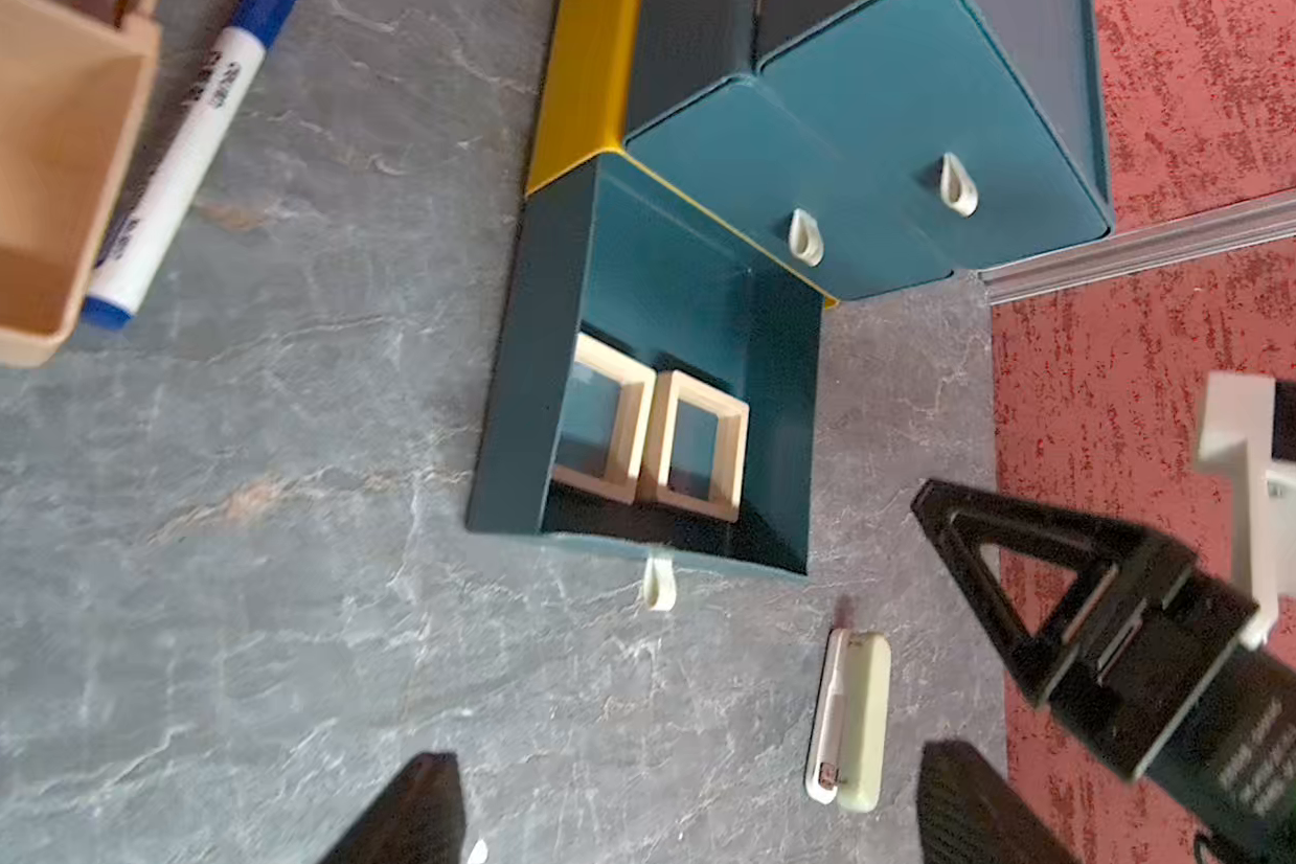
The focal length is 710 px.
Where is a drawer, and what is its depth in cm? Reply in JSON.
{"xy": [899, 83], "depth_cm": 25.1}
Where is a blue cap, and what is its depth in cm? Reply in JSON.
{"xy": [264, 8], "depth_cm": 27.0}
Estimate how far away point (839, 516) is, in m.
0.55
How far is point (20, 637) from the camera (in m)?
0.21
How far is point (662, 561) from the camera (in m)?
0.36
